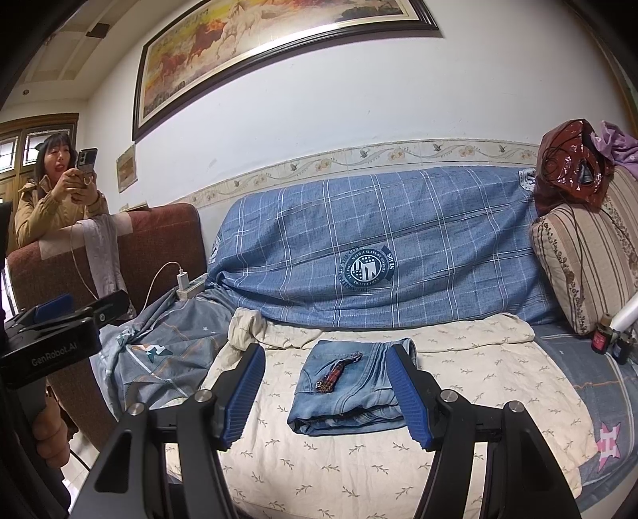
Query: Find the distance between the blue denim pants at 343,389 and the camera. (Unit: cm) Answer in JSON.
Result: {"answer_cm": 36.4}
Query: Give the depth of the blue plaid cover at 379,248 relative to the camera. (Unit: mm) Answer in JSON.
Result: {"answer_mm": 680}
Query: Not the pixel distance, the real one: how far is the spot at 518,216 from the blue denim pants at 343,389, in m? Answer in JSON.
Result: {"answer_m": 0.667}
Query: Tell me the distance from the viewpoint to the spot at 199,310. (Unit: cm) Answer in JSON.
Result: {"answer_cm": 69.6}
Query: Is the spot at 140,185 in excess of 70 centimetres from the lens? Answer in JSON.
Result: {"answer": true}
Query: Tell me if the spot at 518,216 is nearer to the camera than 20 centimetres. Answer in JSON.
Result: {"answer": false}
